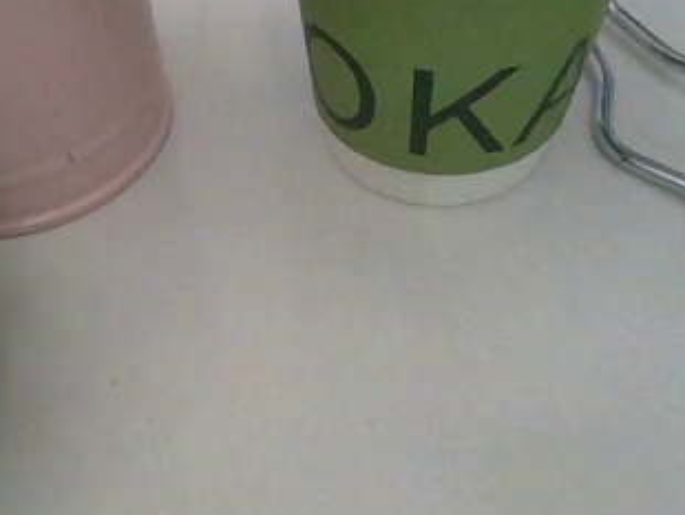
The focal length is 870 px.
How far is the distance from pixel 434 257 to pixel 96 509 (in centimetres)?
9.9

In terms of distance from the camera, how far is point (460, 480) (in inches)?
7.07

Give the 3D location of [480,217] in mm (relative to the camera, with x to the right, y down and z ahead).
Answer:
(34, -10, 226)

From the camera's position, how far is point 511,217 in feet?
0.742

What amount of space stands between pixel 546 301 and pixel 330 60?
75 mm

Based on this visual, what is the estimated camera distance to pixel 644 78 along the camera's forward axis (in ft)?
0.854

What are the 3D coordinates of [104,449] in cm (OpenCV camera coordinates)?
(-5.1, 4.2, 18.2)

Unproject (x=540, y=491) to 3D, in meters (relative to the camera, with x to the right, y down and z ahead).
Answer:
(0.039, 0.046, 0.178)

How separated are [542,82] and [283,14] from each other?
11.5cm

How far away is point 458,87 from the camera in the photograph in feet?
0.637

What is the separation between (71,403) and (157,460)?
2.5 centimetres

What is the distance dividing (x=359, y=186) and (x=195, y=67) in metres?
0.073

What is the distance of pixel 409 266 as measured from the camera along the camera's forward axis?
8.50 inches

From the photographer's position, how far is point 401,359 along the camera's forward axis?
0.198m

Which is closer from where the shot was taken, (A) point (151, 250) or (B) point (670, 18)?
(A) point (151, 250)

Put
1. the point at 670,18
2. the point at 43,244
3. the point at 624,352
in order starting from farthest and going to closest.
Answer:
the point at 670,18 → the point at 43,244 → the point at 624,352

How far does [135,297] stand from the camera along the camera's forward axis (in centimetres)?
20.9

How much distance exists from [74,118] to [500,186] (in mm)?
108

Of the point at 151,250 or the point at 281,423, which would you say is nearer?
the point at 281,423

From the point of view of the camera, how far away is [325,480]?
0.587ft

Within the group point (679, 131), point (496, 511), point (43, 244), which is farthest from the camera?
point (679, 131)

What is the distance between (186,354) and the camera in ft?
0.651
